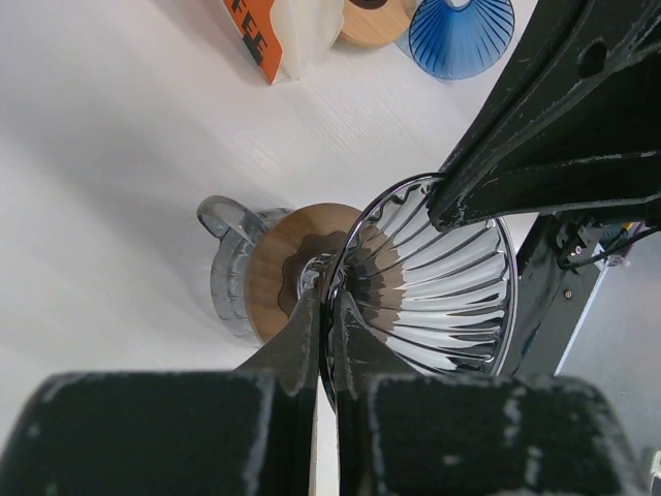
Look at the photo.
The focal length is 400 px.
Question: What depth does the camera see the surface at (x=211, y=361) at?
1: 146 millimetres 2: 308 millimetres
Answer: 2

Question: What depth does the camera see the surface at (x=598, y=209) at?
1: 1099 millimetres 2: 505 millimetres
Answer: 2

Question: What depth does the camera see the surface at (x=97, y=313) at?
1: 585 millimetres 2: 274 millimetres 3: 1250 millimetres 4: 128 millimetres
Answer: 2

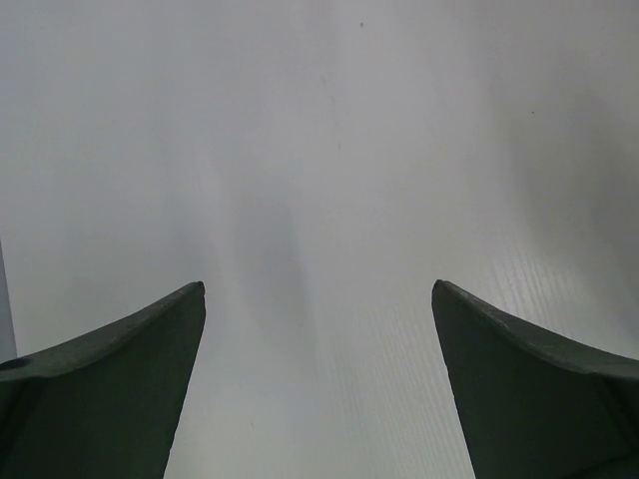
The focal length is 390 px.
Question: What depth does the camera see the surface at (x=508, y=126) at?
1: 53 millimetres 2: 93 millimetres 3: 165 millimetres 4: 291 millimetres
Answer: 4

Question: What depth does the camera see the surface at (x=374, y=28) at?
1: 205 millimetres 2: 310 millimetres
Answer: 2

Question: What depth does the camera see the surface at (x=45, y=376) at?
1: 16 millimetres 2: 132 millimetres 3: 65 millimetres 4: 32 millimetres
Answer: 3

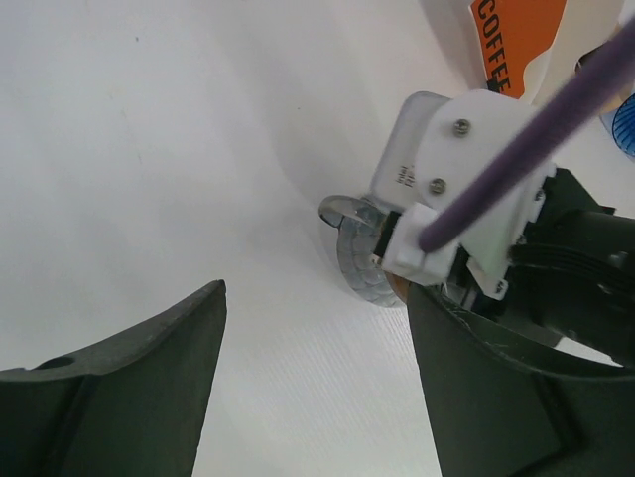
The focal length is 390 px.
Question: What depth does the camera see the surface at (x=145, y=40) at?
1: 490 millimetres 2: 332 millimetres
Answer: 2

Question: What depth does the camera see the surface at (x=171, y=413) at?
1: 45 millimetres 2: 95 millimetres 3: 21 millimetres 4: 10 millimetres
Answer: 2

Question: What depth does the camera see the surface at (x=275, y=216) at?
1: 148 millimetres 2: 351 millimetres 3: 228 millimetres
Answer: 2

